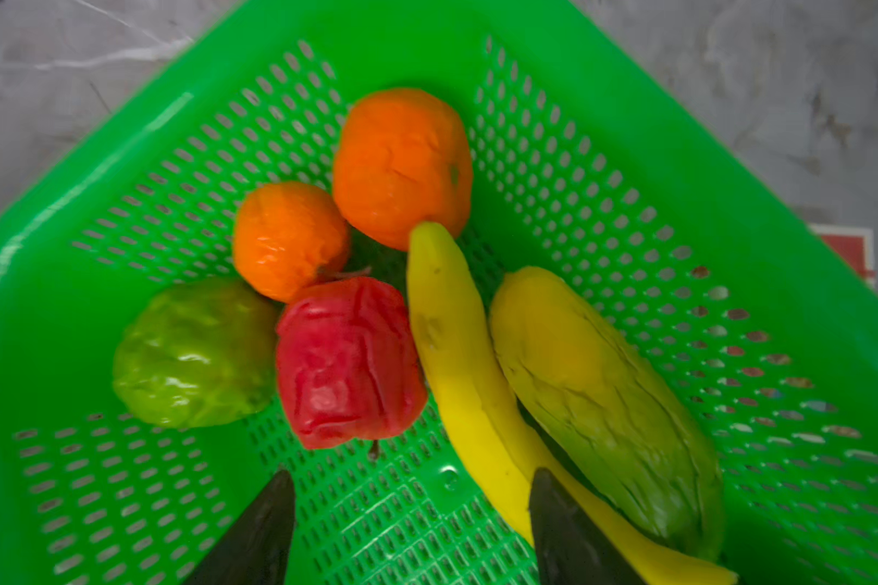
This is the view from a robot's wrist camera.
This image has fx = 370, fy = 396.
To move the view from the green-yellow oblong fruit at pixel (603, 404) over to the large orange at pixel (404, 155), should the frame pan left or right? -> left
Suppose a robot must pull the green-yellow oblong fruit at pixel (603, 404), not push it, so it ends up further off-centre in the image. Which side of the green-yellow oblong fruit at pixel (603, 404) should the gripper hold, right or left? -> right
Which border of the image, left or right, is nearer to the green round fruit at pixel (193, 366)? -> left
